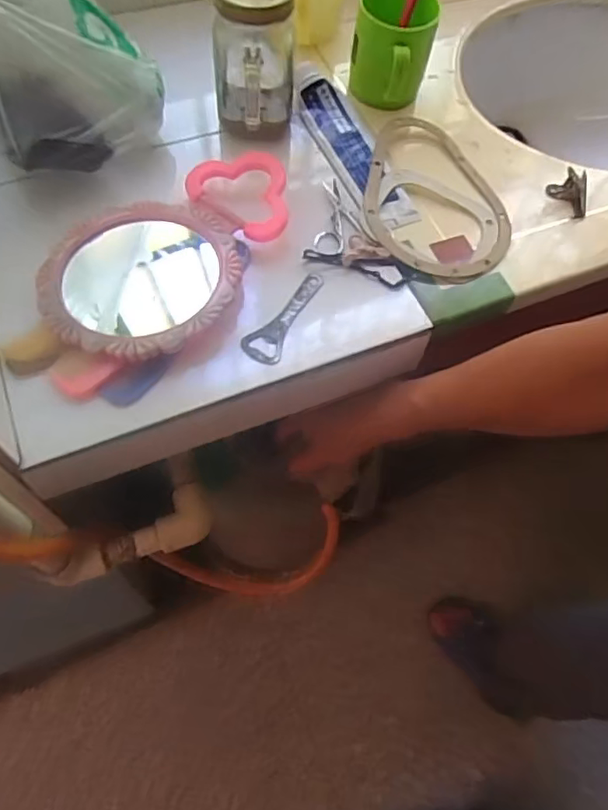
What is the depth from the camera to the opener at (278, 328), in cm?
50.1
